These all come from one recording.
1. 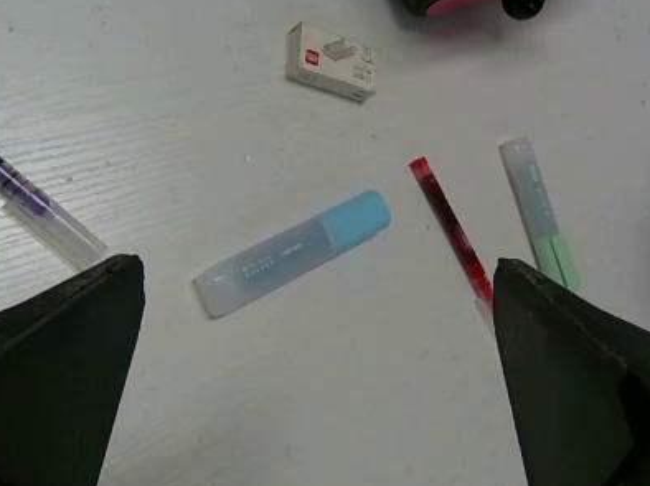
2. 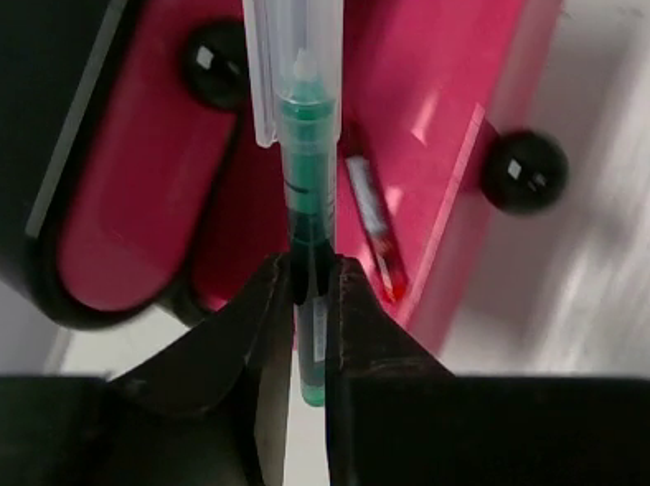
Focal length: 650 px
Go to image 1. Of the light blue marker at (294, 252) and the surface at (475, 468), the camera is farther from the surface at (475, 468).
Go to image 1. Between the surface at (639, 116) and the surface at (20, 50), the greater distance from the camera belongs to the surface at (639, 116).
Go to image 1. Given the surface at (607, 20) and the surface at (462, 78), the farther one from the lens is the surface at (607, 20).
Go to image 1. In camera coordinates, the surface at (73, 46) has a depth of 303 millimeters.
